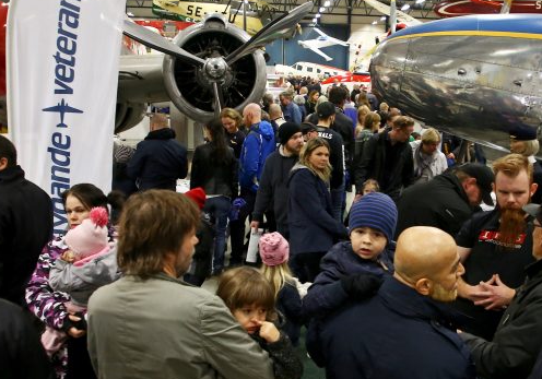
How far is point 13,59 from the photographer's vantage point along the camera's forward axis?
402 cm

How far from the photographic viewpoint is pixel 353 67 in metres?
34.0

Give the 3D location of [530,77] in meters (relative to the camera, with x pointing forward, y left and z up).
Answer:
(4.26, -2.14, 0.92)

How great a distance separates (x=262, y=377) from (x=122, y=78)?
24.9 ft

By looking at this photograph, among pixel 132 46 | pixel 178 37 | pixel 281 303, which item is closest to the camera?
pixel 281 303

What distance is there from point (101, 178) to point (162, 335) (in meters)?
2.88

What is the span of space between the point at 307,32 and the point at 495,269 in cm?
4996

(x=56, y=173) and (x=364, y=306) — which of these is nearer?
(x=364, y=306)

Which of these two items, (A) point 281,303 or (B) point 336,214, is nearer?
(A) point 281,303

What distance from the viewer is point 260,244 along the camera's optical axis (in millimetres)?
3200

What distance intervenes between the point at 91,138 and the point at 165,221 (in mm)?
2747

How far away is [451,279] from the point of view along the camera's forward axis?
5.61 feet

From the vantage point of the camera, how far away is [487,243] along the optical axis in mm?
2813

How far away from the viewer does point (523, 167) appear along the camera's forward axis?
275cm

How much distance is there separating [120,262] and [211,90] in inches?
241

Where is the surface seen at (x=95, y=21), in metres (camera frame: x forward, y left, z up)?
(4.36, 1.39, 1.33)

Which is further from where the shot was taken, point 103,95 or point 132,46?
point 132,46

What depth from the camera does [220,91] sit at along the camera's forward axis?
25.2 feet

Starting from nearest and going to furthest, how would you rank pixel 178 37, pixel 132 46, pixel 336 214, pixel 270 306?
1. pixel 270 306
2. pixel 336 214
3. pixel 178 37
4. pixel 132 46

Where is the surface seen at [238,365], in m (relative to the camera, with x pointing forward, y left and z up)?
(1.72, 0.11, -0.59)

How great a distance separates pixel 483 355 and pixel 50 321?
77.0 inches

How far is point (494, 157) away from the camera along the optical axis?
695cm

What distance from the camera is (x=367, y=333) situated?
174cm
